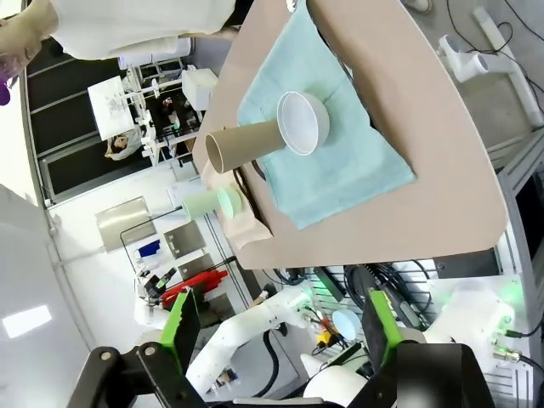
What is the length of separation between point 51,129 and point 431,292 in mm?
5339

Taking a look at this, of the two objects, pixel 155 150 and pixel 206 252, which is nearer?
pixel 155 150

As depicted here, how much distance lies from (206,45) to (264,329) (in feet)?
9.529

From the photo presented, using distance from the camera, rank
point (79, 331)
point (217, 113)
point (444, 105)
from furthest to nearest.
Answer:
1. point (79, 331)
2. point (217, 113)
3. point (444, 105)

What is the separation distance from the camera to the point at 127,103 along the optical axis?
3.557 meters

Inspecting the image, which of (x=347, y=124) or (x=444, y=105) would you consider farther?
(x=347, y=124)

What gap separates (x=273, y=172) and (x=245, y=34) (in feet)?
1.127

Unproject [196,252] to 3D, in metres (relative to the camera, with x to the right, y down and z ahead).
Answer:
(-1.153, 0.631, 4.586)

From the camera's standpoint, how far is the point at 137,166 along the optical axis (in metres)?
4.489

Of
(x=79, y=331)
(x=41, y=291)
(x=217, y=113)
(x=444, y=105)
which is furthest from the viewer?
(x=79, y=331)

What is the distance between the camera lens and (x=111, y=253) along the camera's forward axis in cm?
415.3

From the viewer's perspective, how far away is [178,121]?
325.4 cm

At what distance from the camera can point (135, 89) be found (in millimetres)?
3049

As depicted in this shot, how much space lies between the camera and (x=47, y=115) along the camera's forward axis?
12.824 feet

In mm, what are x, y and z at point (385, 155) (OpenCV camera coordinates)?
(165, -81, 427)

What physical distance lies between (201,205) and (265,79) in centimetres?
60.4

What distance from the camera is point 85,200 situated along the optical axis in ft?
13.560

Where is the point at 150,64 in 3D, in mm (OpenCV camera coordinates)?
(-1501, -1795, 3291)

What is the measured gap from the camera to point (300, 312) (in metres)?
1.180

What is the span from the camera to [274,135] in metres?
0.623

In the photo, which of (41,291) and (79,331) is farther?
(79,331)

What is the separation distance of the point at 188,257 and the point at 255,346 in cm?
170.0

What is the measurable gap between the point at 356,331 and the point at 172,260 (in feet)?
13.008
